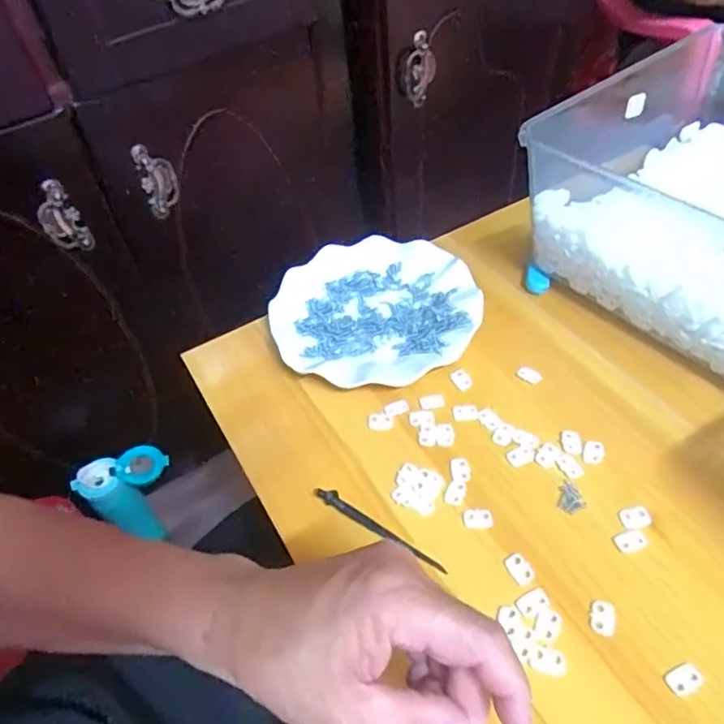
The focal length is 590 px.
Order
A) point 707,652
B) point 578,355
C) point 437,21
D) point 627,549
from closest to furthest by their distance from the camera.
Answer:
1. point 707,652
2. point 627,549
3. point 578,355
4. point 437,21

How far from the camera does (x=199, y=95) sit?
0.652 metres

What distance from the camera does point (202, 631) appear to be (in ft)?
0.856

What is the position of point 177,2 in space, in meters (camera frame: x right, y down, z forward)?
(-0.179, -0.349, 0.572)

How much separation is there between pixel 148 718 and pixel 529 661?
0.885 ft

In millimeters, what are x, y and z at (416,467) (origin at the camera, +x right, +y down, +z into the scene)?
(40, 77, 431)

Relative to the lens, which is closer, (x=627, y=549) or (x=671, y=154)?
(x=627, y=549)

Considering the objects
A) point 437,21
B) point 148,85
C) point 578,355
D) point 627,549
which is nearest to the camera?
point 627,549

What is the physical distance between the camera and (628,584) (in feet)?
1.201

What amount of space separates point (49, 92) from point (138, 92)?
0.089 metres

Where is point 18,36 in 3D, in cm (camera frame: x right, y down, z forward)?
(-31.0, -29.4, 53.1)

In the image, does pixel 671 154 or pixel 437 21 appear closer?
pixel 671 154

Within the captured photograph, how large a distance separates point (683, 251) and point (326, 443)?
1.230 feet

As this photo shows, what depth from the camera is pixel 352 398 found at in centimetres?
47.8

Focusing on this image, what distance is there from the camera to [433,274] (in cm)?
55.4

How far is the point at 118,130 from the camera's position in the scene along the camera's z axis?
639 millimetres

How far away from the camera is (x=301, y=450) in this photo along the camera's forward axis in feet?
1.462

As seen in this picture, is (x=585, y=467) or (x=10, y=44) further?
(x=10, y=44)

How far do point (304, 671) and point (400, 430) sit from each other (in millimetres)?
238

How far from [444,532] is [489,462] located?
0.064 meters

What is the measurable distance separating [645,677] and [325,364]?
1.000 feet

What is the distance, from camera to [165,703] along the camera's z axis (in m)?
0.424

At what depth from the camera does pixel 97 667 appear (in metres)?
0.421
